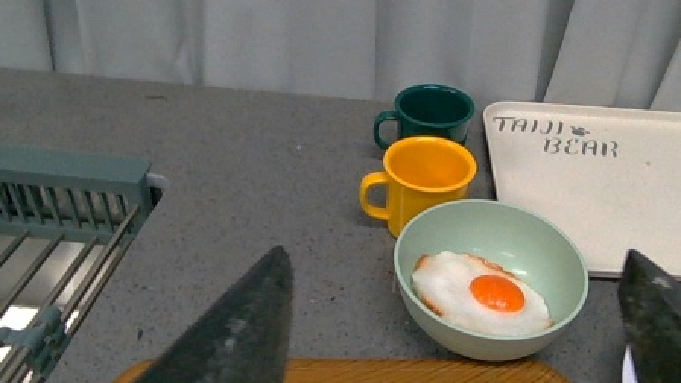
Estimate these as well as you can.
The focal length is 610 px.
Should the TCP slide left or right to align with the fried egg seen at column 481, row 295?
right

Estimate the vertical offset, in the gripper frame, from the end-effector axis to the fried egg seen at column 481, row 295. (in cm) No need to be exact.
down: 24 cm

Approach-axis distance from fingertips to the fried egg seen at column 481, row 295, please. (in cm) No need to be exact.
25 cm

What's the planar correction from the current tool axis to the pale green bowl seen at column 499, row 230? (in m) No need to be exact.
right: 0.07 m, down: 0.22 m

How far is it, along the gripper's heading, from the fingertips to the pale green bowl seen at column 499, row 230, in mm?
305 mm

